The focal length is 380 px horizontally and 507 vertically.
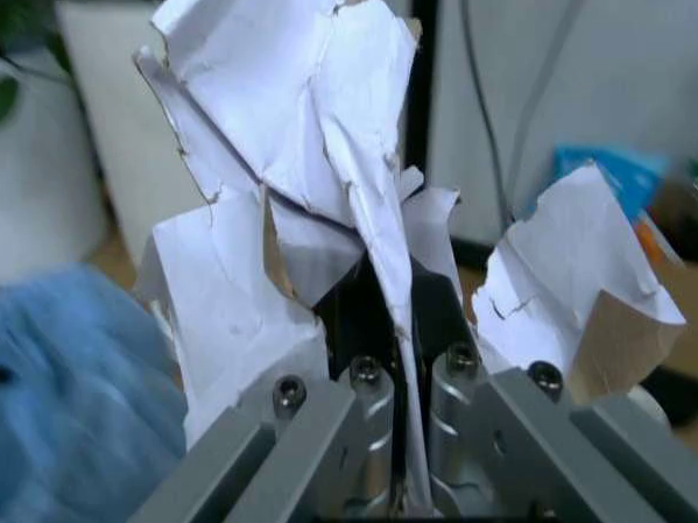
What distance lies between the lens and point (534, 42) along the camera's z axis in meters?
0.738

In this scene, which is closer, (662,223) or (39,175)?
(662,223)

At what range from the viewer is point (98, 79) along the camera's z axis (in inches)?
19.98

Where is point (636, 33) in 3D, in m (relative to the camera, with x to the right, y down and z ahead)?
(0.514, -0.305, 0.673)

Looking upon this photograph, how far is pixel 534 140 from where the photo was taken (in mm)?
797

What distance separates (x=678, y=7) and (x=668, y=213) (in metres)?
0.261

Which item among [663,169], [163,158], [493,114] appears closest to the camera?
[163,158]

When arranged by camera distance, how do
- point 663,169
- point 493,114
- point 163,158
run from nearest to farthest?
point 163,158 < point 663,169 < point 493,114

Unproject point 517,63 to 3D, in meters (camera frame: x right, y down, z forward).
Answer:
(0.341, -0.299, 0.761)

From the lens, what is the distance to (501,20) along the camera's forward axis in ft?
2.452

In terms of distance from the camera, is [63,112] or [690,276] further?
[63,112]

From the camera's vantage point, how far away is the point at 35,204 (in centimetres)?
92.8

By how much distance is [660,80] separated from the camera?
68.2 centimetres

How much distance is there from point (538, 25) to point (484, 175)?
0.245 metres

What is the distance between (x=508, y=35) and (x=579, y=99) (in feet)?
0.551

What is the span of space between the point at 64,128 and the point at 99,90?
1.923 ft

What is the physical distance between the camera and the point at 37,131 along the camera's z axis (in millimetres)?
895

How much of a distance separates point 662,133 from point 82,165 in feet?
4.428

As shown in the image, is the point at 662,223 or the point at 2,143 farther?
the point at 2,143

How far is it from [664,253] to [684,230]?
68 millimetres

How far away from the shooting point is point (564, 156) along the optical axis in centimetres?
74.1

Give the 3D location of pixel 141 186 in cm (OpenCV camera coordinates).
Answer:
(-30.3, -8.2, 54.7)

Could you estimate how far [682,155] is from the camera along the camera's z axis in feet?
2.311
